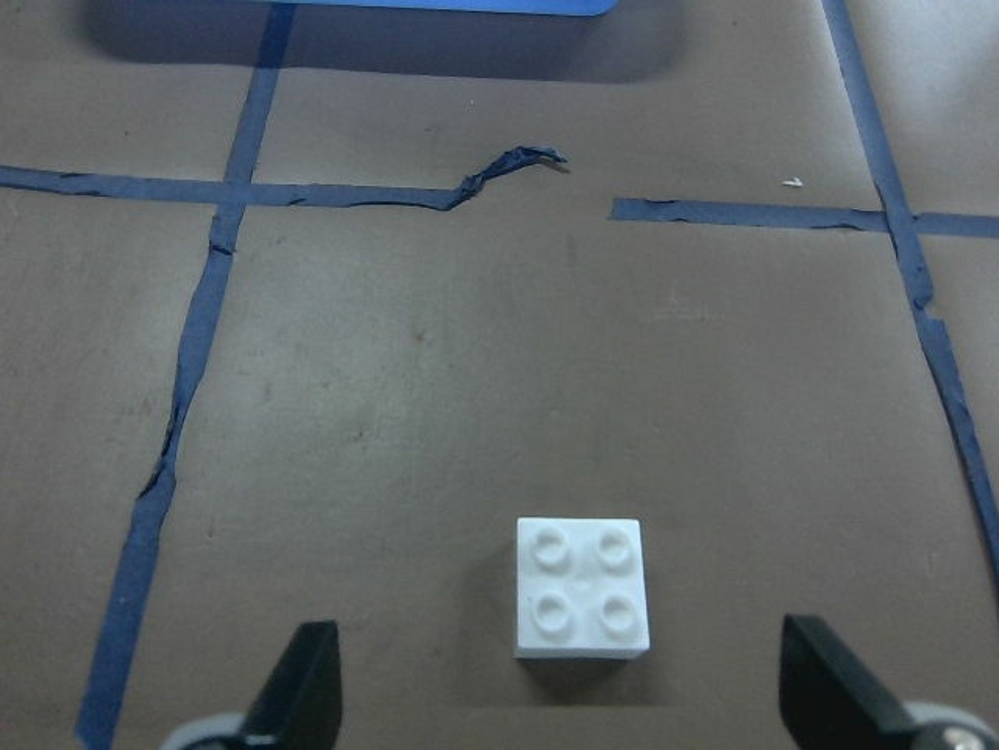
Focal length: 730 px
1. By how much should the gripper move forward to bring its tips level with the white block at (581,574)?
2.2 centimeters
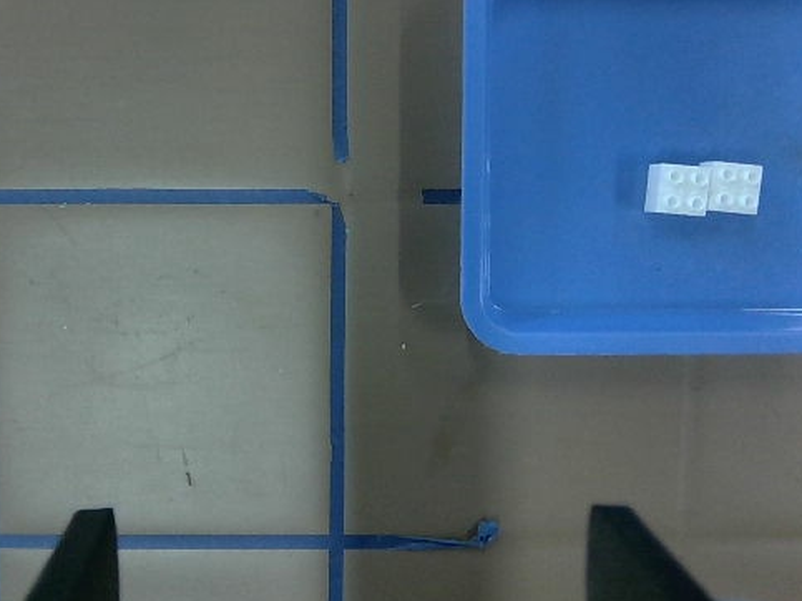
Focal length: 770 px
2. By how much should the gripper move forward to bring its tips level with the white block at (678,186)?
34.5 centimeters
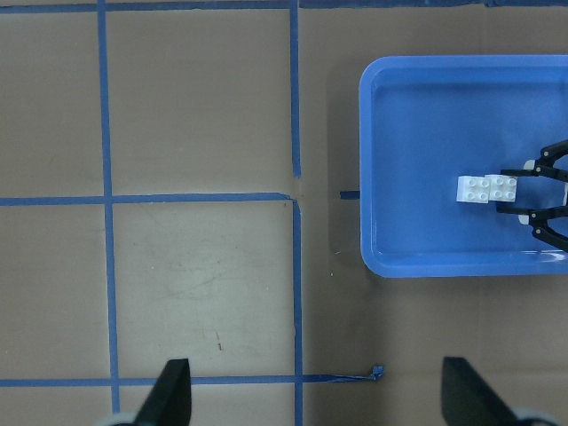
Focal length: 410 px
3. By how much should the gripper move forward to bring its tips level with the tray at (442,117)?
37.8 centimeters
